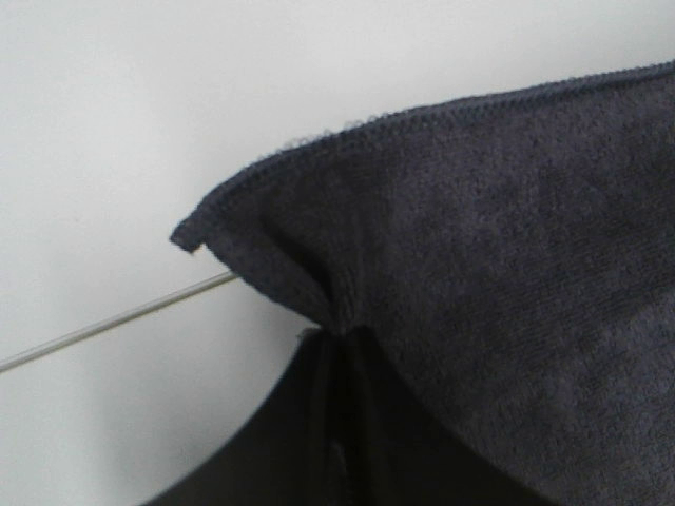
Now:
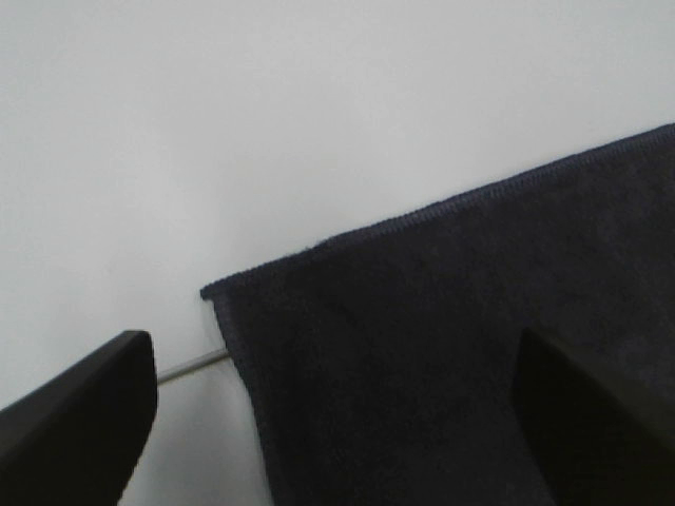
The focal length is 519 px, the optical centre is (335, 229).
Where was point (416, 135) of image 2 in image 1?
[367, 87]
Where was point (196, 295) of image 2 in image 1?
[163, 237]
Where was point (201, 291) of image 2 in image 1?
[168, 233]
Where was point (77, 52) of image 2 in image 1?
out of view
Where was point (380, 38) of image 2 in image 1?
out of view
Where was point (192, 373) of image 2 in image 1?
[162, 306]
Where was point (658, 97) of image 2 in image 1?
[589, 55]
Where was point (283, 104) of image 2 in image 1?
[241, 54]
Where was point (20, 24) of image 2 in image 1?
out of view
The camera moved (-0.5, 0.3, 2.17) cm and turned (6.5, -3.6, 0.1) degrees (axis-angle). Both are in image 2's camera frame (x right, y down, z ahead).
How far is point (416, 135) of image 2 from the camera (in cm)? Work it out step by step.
Match in image 1: (367, 87)
Lens distortion: small
Corrected for the turn = (367, 87) rotated by (-6.5, 3.6, -0.1) degrees = (399, 148)
Parallax in x = 399 - 416 = -17 px
Pixels from centre = 399 - 335 = 64 px
Depth = (focal length * move right - pixels from centre * move ahead) / parallax = (519 * (-0.5) - 64 * 2.17) / (-17) = (-259.5 - 138.88) / (-17) = -398.38 / (-17) = 23.4 cm
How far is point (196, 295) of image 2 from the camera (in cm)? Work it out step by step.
Match in image 1: (163, 237)
Lens distortion: small
Corrected for the turn = (163, 237) rotated by (-6.5, 3.6, -0.1) degrees = (197, 296)
Parallax in x = 197 - 196 = 1 px, too small to triangulate
Depth by eye: about 20.5 cm
